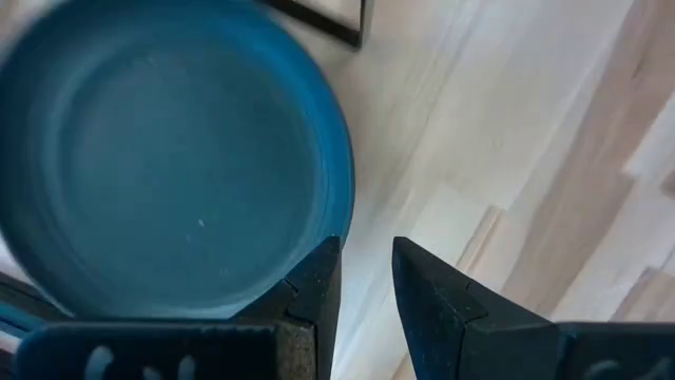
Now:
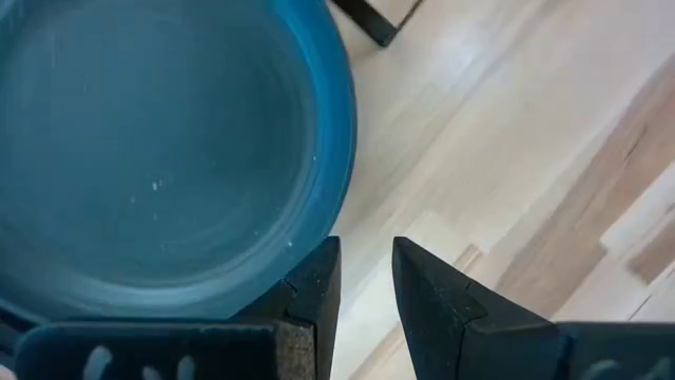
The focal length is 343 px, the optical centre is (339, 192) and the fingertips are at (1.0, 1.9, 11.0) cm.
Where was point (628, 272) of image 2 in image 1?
[664, 194]
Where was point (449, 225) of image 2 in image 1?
[464, 193]
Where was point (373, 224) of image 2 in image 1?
[392, 209]
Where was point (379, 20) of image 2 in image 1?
[343, 28]
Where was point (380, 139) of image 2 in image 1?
[378, 132]
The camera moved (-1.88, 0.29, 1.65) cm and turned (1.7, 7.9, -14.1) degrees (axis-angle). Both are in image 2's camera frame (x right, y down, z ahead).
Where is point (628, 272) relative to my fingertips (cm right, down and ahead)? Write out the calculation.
Match in image 1: (664, 194)
Lens distortion: small
Without the rotation = (664, 194) rotated by (-1.7, -7.9, 14.1) degrees = (575, 269)
Disparity in x = 575 - 628 = -53 px
Pixels from centre = 575 - 339 = 236 px
Depth = (focal length * move right - pixels from centre * move ahead) / disparity = (343 * (-1.88) - 236 * 1.65) / (-53) = (-644.84 - 389.4) / (-53) = -1034.24 / (-53) = 19.5 cm
Right of the camera ~ 16.7 cm
Down from the camera ~ 4.6 cm
Offset = (right, down, depth) - fingertips = (16.7, 4.6, 19.5) - (1.0, 1.9, 11.0) = (15.7, 2.7, 8.5) cm
Would closing now pinch that exact spot? no
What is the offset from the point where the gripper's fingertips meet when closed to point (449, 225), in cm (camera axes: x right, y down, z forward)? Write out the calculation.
Match in image 1: (464, 193)
Lens distortion: small
Without the rotation = (464, 193) rotated by (-1.7, -7.9, 14.1) degrees = (408, 227)
Disparity in x = 408 - 449 = -41 px
Pixels from centre = 408 - 339 = 69 px
Depth = (focal length * move right - pixels from centre * move ahead) / disparity = (343 * (-1.88) - 69 * 1.65) / (-41) = (-644.84 - 113.85) / (-41) = -758.69 / (-41) = 18.5 cm
Right of the camera = (x - centre x) * depth / focal length = (449 - 339) * 18.5 / 343 = 5.9 cm
Down from the camera = (y - centre y) * depth / focal length = (225 - 192) * 18.5 / 343 = 1.8 cm
Offset = (right, down, depth) - fingertips = (5.9, 1.8, 18.5) - (1.0, 1.9, 11.0) = (4.9, -0.1, 7.5) cm
Would closing now pinch that exact spot? no
